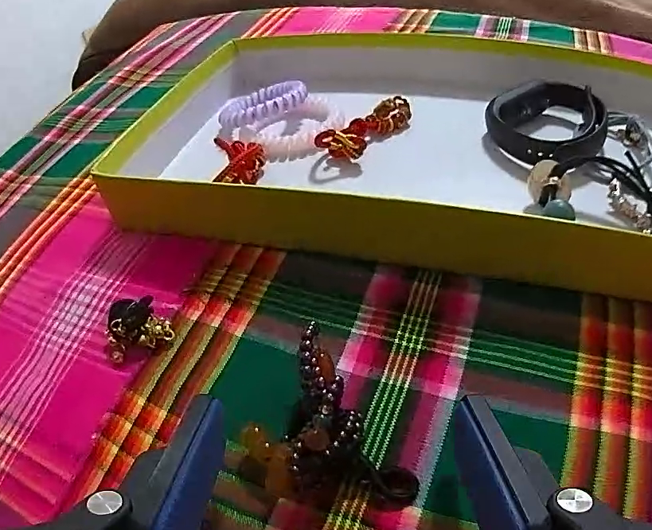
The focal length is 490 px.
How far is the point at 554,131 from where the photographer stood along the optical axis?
0.741ft

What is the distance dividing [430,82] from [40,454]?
0.268 metres

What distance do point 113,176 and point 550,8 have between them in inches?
25.01

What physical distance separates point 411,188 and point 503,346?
0.086 m

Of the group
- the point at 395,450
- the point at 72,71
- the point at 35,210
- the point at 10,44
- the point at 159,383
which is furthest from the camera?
the point at 72,71

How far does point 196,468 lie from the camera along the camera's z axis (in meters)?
0.095

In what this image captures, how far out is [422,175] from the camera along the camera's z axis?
21.3 centimetres

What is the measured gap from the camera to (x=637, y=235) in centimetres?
13.2

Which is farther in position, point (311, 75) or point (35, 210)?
point (311, 75)

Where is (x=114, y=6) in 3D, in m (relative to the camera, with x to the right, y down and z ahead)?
(-0.412, -0.505, 0.795)

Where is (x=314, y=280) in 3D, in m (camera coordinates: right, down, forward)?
(-0.004, 0.006, 0.183)

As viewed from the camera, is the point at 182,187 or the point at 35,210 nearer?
the point at 182,187

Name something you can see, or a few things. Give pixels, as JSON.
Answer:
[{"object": "beaded bracelet", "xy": [329, 434]}]

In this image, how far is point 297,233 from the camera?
0.185 meters

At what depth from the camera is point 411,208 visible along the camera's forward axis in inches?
6.19

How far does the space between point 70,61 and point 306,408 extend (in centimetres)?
169.6

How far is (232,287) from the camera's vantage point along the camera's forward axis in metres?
0.186

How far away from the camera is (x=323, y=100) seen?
257 mm
